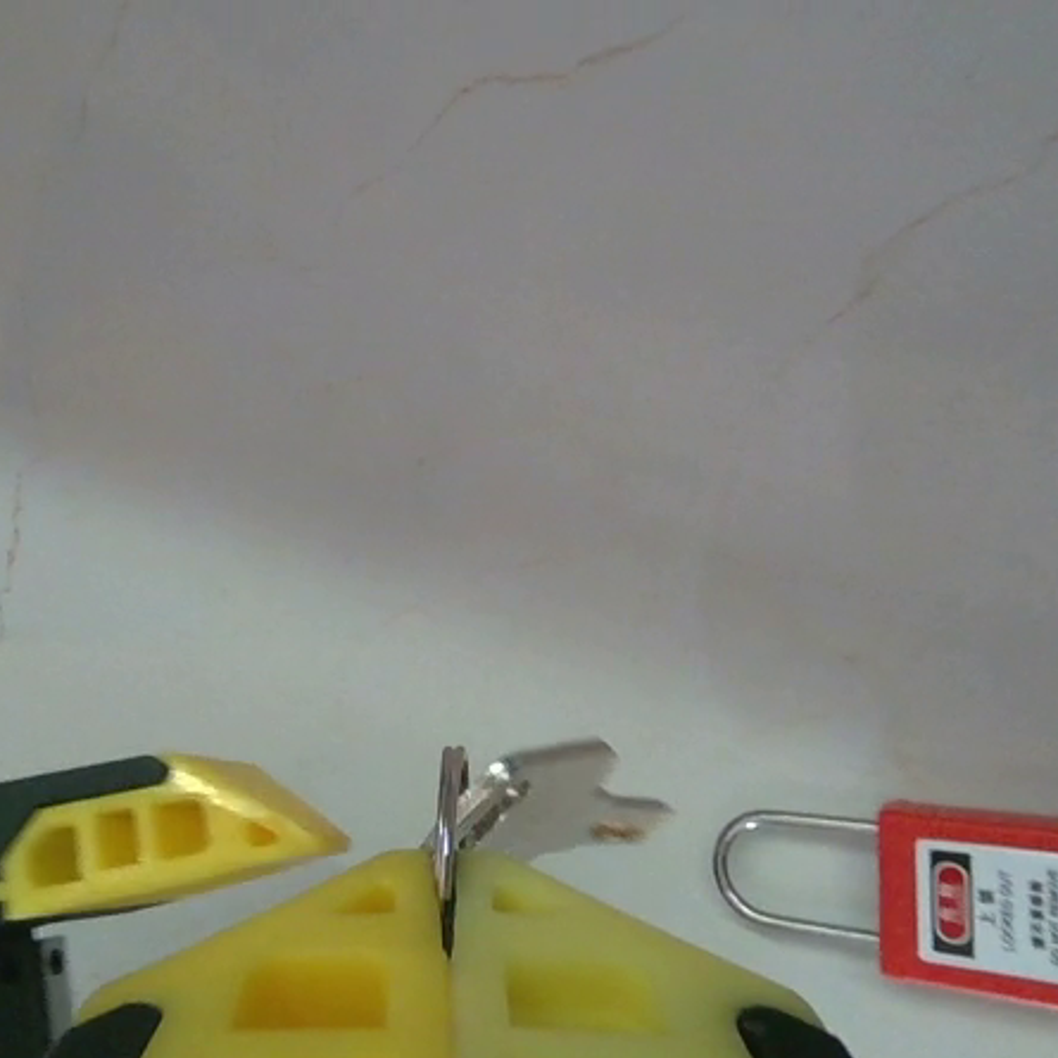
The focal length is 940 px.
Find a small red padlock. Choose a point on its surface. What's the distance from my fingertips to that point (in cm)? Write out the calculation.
Where the fingertips would meet: at (450, 904), depth ≈ 9.4 cm
Small red padlock: at (994, 897), depth ≈ 20.2 cm
Ahead = object depth - fingertip depth = 20.2 - 9.4 = 10.8 cm
Right of the fingertips ≈ 12.0 cm
Down from the fingertips ≈ 3.8 cm
Total distance = √(ahead² + right² + down²) = √(10.8² + 12.0² + 3.8²) = 16.6 cm
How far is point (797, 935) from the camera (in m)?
0.242
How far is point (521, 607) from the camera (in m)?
0.294
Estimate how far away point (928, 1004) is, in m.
0.225
